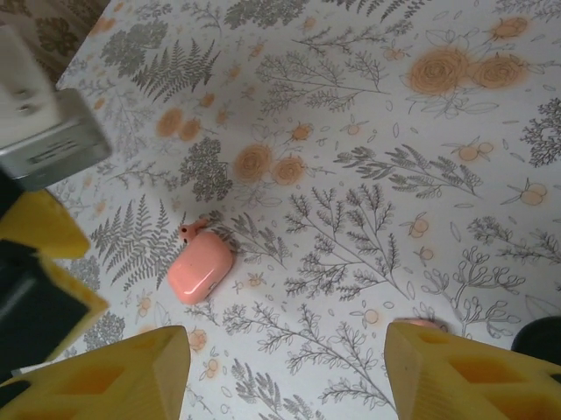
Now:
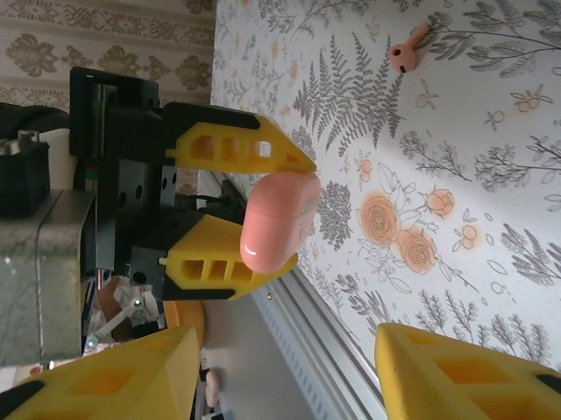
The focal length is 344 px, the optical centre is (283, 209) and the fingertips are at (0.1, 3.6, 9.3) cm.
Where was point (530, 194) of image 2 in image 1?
[250, 339]
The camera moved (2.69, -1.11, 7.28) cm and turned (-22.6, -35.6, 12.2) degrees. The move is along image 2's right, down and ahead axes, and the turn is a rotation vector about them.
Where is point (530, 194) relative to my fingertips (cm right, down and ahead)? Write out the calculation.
In image 1: (250, 339)
Lens distortion: small, but the shift is too small to rely on once the turn is undone
Estimated depth: about 16.4 cm
Right of the camera: about 12.0 cm
Down from the camera: about -0.7 cm
From the fingertips = (right, down, depth) - fingertips = (12.0, -0.7, 16.4) - (0.1, 3.6, 9.3) = (11.9, -4.3, 7.1) cm
Between the fingers? no
